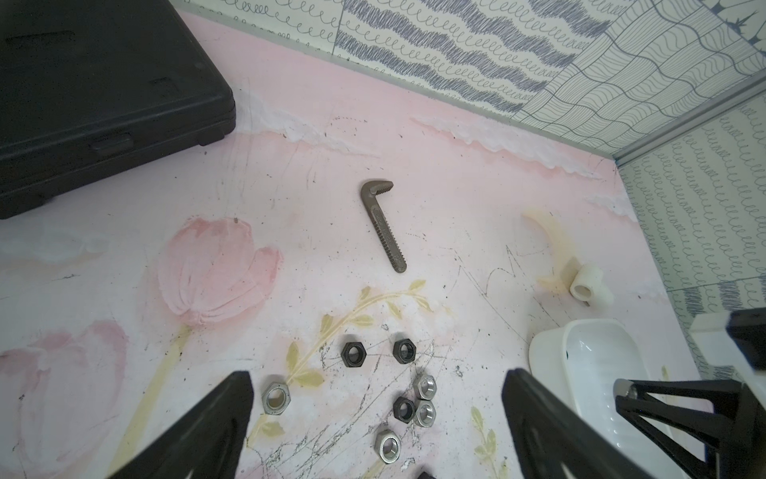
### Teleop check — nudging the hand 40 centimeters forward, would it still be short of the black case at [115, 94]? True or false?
False

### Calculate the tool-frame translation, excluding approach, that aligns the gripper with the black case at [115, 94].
To center the black case at [115, 94] on the tool axis, the gripper moves 25.7 centimeters to the left and 8.5 centimeters up.

